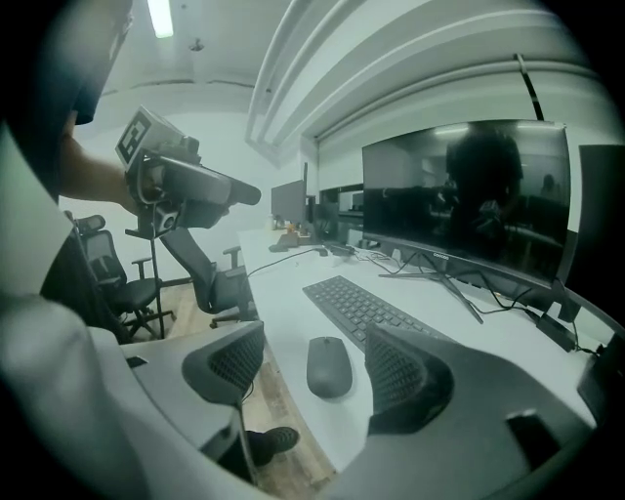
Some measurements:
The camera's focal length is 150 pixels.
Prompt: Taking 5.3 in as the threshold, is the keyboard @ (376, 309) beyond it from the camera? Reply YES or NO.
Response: YES

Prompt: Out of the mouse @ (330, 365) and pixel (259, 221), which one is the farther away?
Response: pixel (259, 221)

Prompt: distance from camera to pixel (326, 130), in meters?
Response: roughly 1.25 m

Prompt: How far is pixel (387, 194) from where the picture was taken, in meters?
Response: roughly 0.45 m

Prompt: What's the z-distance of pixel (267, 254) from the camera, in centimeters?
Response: roughly 74 cm

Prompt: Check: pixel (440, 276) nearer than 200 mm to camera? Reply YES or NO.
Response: NO

